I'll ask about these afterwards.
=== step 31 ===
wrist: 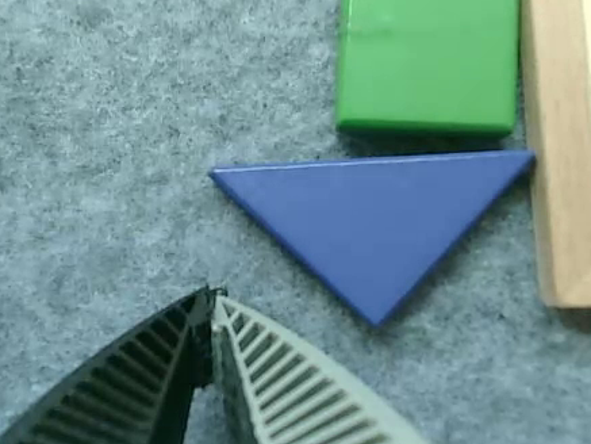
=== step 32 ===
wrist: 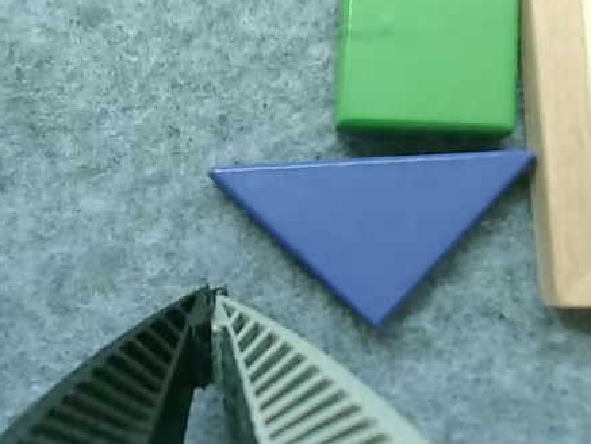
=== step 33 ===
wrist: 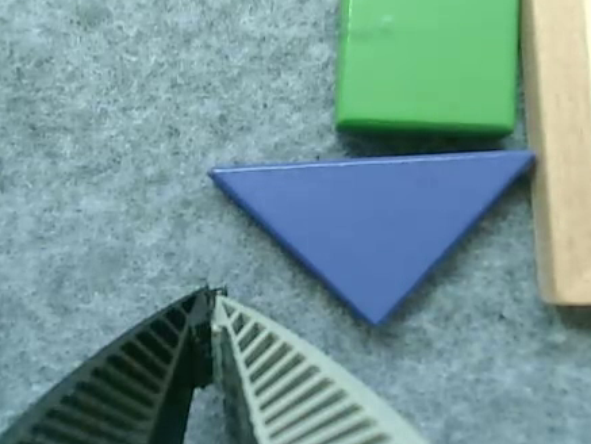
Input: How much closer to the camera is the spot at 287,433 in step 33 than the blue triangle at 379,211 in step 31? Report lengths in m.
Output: 0.032 m.
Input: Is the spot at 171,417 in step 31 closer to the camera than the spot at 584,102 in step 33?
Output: Yes.
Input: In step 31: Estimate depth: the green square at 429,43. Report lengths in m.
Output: About 0.119 m.
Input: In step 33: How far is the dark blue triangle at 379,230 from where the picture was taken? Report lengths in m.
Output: About 0.118 m.
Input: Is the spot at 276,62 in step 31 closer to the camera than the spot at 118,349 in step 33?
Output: No.
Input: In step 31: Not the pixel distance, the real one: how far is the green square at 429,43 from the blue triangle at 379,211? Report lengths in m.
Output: About 0.034 m.
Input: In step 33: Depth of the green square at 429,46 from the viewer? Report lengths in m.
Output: About 0.119 m.
